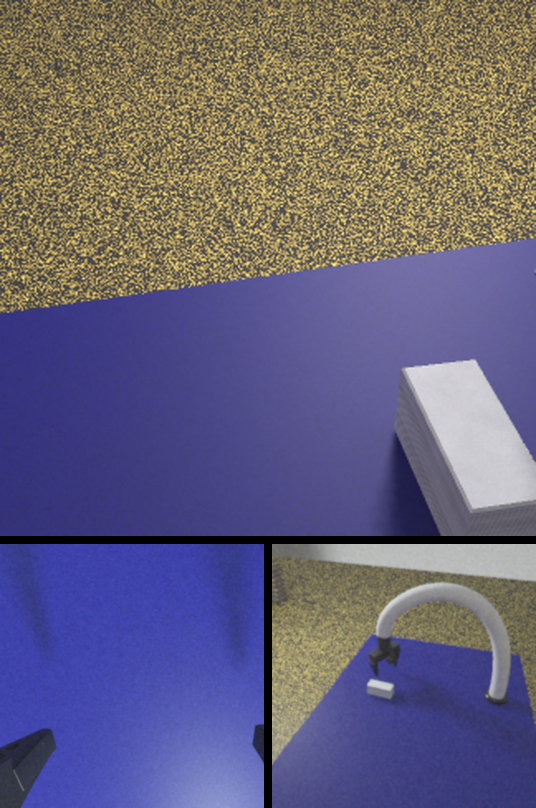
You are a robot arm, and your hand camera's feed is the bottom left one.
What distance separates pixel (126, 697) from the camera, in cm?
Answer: It's about 11.9 centimetres away.
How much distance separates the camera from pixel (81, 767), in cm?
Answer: Its depth is about 14.1 centimetres.
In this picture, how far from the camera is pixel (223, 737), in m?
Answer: About 0.113 metres.
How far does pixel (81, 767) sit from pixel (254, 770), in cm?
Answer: Around 12.0 centimetres, point to point.
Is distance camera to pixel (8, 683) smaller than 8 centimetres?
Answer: no
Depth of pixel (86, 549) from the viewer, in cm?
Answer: I'd estimate 10.3 centimetres.
